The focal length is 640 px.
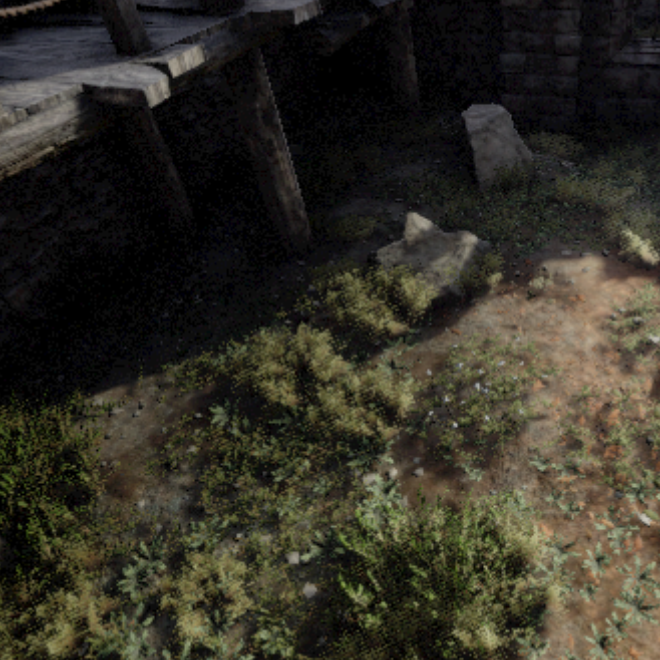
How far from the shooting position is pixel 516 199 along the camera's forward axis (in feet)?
26.0

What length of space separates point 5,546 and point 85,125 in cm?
311

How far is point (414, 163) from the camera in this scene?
960 cm

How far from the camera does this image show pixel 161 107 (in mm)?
9386

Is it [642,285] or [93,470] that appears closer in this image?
[93,470]

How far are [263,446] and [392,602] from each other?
6.68ft

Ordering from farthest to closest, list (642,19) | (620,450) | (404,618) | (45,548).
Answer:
(642,19) > (45,548) > (620,450) > (404,618)

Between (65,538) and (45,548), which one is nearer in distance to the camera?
(45,548)

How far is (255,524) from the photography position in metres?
5.10

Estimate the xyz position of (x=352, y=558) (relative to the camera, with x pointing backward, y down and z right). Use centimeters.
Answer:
(-446, 164, 17)

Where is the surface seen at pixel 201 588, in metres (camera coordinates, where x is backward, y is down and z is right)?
(-4.63, 1.86, -0.88)

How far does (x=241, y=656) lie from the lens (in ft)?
13.6

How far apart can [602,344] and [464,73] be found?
8.21 meters

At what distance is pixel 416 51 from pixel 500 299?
25.4 ft

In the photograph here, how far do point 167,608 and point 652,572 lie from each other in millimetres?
3357

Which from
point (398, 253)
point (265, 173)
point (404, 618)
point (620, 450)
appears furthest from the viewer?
point (265, 173)

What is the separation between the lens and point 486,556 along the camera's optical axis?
4.01 m

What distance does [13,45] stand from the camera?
6.63 metres

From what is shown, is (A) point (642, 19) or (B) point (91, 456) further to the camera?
(A) point (642, 19)

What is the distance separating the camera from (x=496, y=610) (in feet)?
12.5

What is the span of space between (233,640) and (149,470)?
6.36ft

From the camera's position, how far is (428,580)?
385 centimetres

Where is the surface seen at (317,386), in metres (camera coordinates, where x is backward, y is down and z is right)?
(-6.06, 0.55, -0.07)
